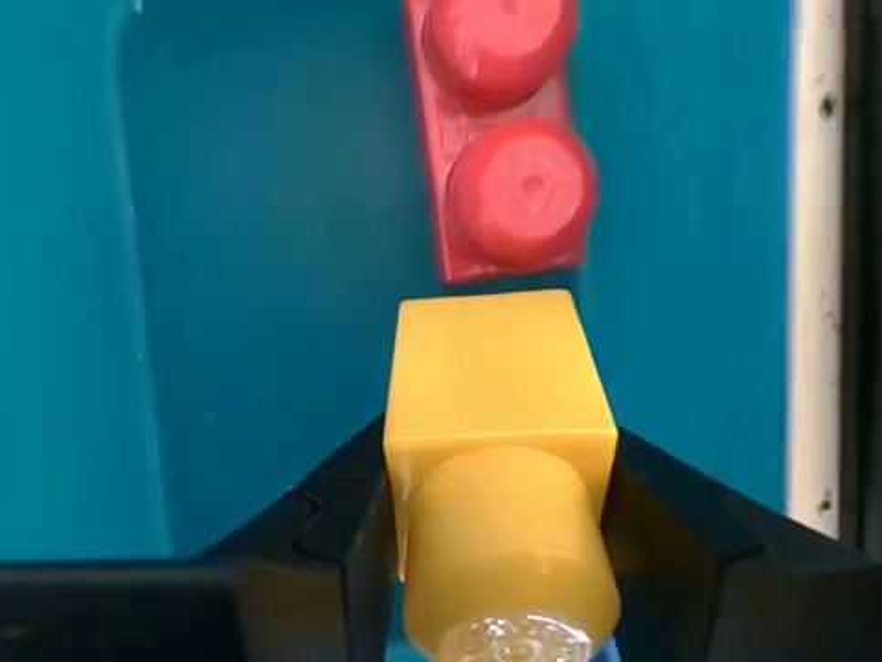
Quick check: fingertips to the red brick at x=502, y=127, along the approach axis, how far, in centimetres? approximately 1.9 centimetres
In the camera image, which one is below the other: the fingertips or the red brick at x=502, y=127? the fingertips
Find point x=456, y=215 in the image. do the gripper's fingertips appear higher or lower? lower
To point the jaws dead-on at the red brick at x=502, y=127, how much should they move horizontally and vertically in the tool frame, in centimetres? right 0.3 centimetres and up 5.3 centimetres
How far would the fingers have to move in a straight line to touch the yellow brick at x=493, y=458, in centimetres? approximately 3.4 centimetres
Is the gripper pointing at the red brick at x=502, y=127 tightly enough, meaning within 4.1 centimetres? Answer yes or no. no
